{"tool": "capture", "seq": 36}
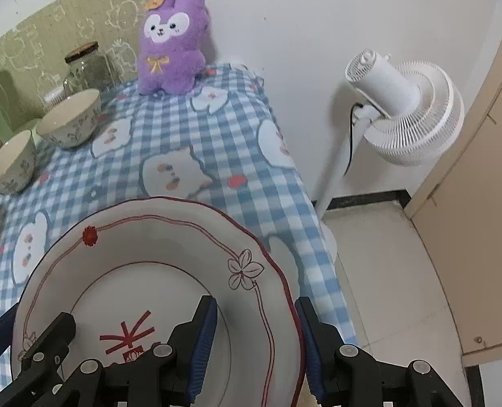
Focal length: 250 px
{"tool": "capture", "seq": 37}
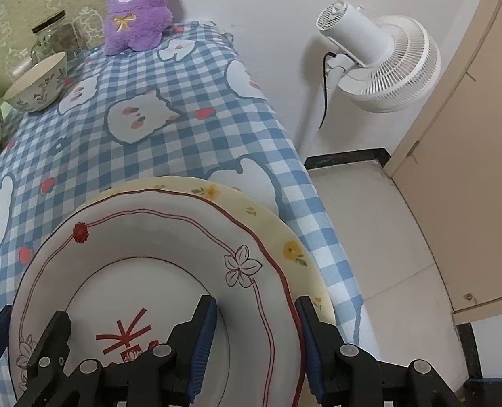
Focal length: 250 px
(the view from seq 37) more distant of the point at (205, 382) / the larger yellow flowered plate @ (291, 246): larger yellow flowered plate @ (291, 246)
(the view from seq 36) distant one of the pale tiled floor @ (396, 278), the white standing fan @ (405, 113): pale tiled floor
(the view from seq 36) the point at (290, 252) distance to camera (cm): 24
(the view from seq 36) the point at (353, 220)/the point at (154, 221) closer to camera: point at (154, 221)
